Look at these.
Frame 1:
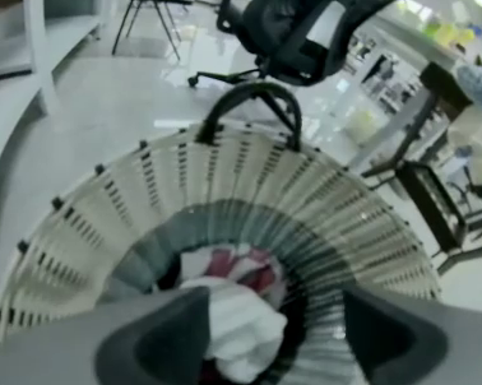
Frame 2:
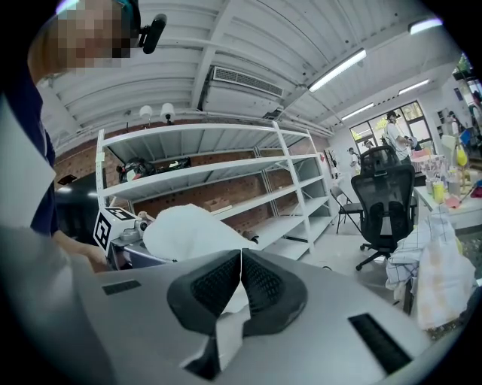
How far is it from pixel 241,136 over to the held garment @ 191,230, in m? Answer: 1.46 metres
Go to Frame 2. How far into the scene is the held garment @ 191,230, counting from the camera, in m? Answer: 0.15 metres
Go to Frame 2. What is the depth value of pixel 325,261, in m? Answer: 1.11 metres
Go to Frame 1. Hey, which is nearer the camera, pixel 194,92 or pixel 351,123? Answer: pixel 194,92
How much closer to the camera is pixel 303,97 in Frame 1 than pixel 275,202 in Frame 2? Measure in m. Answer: 0.47 metres
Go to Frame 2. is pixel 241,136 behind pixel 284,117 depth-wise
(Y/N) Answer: N
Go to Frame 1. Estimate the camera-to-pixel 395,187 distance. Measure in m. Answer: 1.05 metres
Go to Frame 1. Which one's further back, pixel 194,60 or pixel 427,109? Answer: pixel 194,60
